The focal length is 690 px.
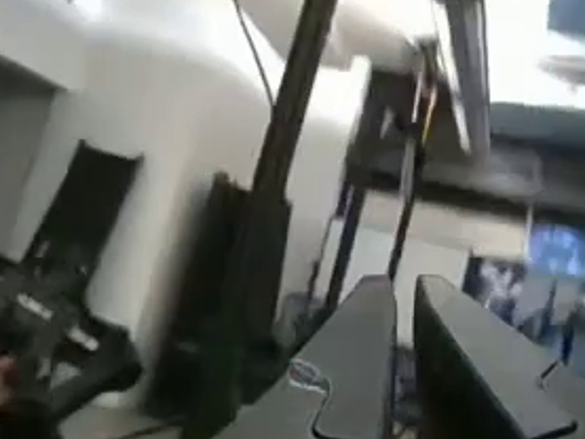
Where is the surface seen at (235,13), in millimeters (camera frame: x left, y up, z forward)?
(396, 1470, 4895)

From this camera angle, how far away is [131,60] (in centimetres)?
496.5

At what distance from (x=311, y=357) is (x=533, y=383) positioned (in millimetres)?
24

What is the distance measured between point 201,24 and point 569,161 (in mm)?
2809

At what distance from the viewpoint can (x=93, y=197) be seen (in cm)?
479.7

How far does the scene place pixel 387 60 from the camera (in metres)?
4.818

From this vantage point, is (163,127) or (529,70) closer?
(529,70)

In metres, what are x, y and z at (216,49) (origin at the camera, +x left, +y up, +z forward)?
(0.522, 1.196, 4.844)

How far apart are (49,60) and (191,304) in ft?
6.416

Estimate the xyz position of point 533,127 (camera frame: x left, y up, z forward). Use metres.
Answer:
(-1.693, 0.645, 4.665)

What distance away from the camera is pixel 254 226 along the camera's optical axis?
898mm

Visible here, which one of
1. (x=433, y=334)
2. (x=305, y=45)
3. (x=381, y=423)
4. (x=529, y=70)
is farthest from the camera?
(x=529, y=70)

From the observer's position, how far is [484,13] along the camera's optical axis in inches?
102.73

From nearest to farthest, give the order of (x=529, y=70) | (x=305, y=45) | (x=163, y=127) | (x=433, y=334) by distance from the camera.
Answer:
(x=433, y=334) < (x=305, y=45) < (x=529, y=70) < (x=163, y=127)

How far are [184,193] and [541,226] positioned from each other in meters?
2.512

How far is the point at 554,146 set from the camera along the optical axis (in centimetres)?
482.7

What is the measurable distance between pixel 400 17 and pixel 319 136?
1.165m

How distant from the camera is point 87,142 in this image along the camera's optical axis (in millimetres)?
4915

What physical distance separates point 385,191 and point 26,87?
2.607 m

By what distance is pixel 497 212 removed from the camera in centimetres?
485.9

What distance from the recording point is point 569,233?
469.7 centimetres

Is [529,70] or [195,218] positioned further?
[195,218]

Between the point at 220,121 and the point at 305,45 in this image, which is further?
the point at 220,121
